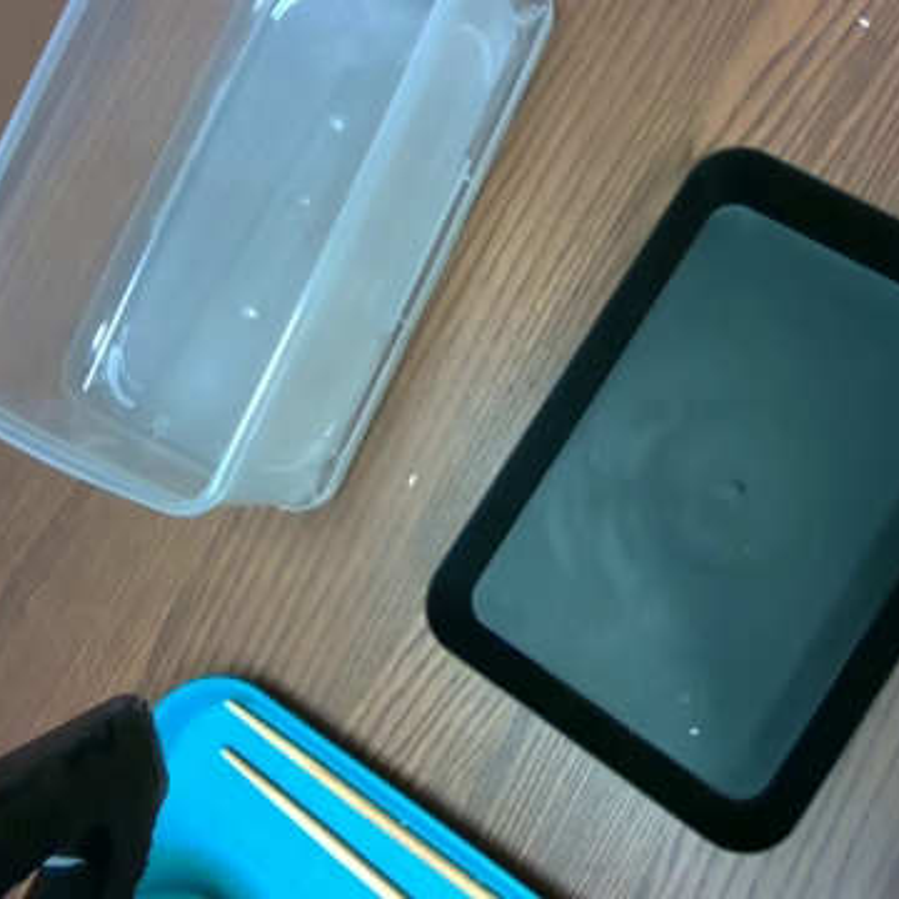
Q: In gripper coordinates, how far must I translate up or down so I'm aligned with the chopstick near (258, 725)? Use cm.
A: Down: 23.2 centimetres.
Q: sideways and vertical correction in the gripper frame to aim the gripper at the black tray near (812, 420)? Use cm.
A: Right: 12.6 centimetres / down: 7.8 centimetres.
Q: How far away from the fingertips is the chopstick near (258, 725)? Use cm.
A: 36.9 centimetres.
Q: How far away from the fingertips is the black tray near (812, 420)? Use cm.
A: 32.0 centimetres.
